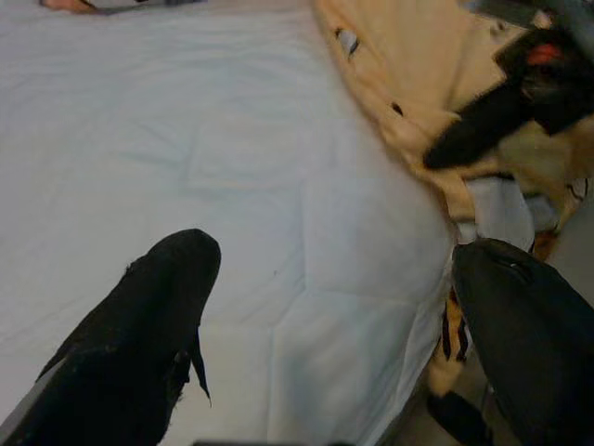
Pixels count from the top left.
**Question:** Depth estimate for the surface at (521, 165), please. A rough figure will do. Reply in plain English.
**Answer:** Depth: 30 cm.

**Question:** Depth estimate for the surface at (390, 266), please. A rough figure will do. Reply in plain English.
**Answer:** Depth: 25 cm.

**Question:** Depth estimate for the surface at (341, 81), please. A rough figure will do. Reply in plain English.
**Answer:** Depth: 33 cm.

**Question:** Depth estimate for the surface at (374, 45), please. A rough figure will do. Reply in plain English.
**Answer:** Depth: 31 cm.

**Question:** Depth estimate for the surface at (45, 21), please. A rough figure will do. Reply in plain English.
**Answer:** Depth: 50 cm.

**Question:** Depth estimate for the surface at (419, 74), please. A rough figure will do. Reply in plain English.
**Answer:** Depth: 30 cm.

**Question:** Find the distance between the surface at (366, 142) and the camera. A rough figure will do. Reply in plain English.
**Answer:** Somewhere near 29 cm.

